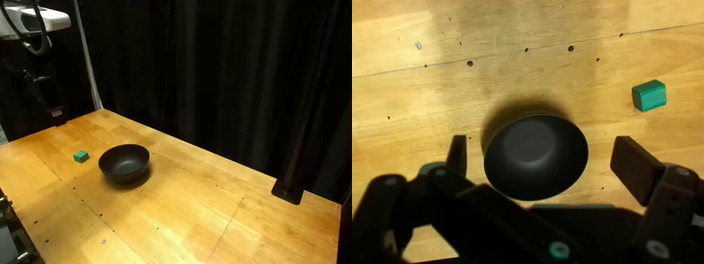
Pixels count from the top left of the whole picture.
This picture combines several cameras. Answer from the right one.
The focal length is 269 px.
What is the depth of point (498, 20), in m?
0.39
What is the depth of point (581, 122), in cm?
46.7
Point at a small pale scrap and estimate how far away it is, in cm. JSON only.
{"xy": [418, 45], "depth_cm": 40.5}
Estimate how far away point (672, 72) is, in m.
0.43
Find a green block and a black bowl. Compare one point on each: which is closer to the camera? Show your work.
Green block: at (649, 95), depth: about 42.6 cm
Black bowl: at (535, 157), depth: about 49.9 cm
Comparison: 42.6 < 49.9
Closer: green block
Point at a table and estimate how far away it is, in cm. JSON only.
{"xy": [377, 154], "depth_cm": 48.4}
